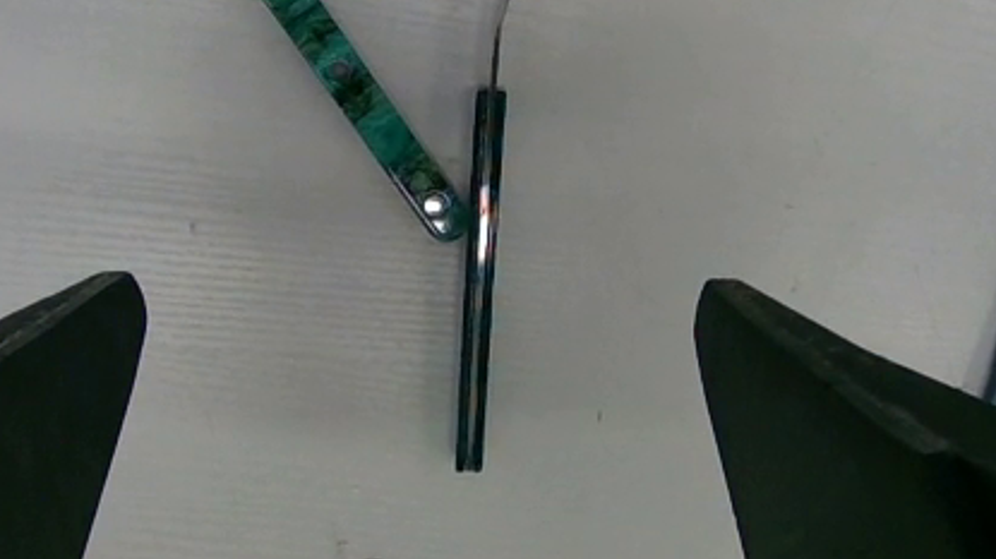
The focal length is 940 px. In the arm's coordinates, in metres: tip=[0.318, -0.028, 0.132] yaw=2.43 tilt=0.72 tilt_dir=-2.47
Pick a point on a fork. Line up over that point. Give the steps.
Fork: pixel (488, 200)
Where the gripper would land: (370, 177)
Offset right in the image ≈ 0.031 m
Offset up in the image ≈ -0.006 m
Image right, in the arm's axes = (cos(yaw), sin(yaw)) = (cos(2.43), sin(2.43)) = (-0.757, 0.653)
Image up, in the arm's axes = (-sin(yaw), cos(yaw)) = (-0.653, -0.757)
Move = offset right × image right + offset up × image up = 0.031 × (-0.757, 0.653) + (-0.006) × (-0.653, -0.757) = (-0.020, 0.025) m
Target = tip + move = (0.318, -0.028) + (-0.020, 0.025) = (0.298, -0.003) m
Length of the move = √((-0.020)² + 0.025²) = 0.032 m
Lined up already (within 0.02 m)? 0.032 ≥ 0.02, so no
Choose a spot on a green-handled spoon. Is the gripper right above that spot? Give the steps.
Green-handled spoon: pixel (296, 8)
Where the gripper would land: (370, 177)
Offset right in the image ≈ -0.019 m
Offset up in the image ≈ 0.047 m
Image right, in the arm's axes = (cos(yaw), sin(yaw)) = (cos(2.43), sin(2.43)) = (-0.757, 0.653)
Image up, in the arm's axes = (-sin(yaw), cos(yaw)) = (-0.653, -0.757)
Move = offset right × image right + offset up × image up = -0.019 × (-0.757, 0.653) + 0.047 × (-0.653, -0.757) = (-0.016, -0.048) m
Target = tip + move = (0.318, -0.028) + (-0.016, -0.048) = (0.302, -0.076) m
Length of the move = √((-0.016)² + (-0.048)²) = 0.051 m
Lined up (within 0.02 m)? 0.051 ≥ 0.02, so no
